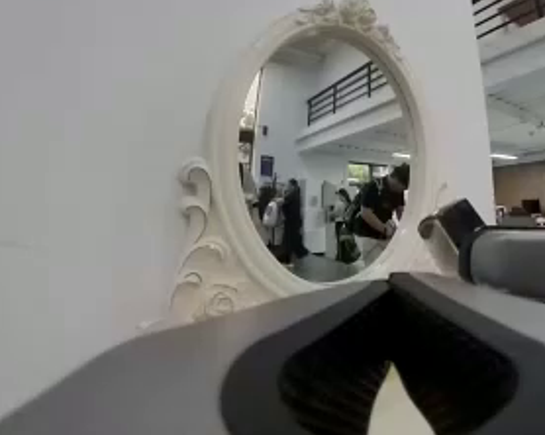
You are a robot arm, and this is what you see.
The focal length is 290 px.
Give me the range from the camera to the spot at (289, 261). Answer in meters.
approximately 0.585 m
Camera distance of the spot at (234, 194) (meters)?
approximately 0.523 m
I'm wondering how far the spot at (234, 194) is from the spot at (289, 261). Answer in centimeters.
approximately 16.7 cm
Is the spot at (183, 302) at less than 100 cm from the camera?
yes
